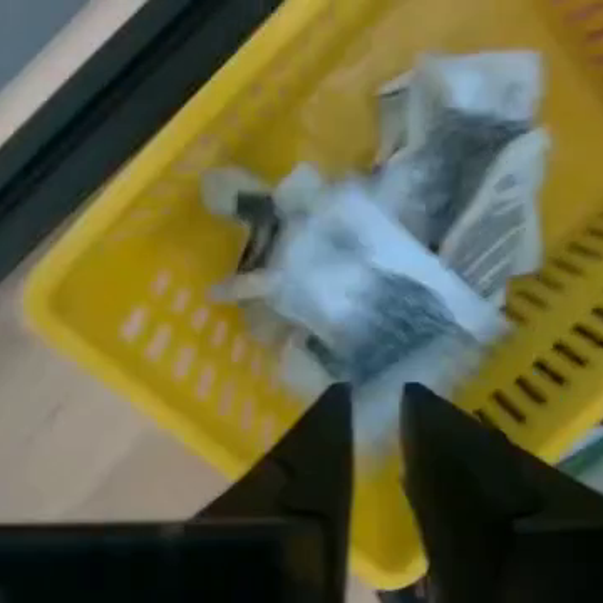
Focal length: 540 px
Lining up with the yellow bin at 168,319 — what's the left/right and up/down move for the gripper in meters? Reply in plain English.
Move the gripper 0.05 m to the left and 0.01 m up.

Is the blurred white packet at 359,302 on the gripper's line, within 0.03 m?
Yes.

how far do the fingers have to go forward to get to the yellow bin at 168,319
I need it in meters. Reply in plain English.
About 0.03 m, forward only.

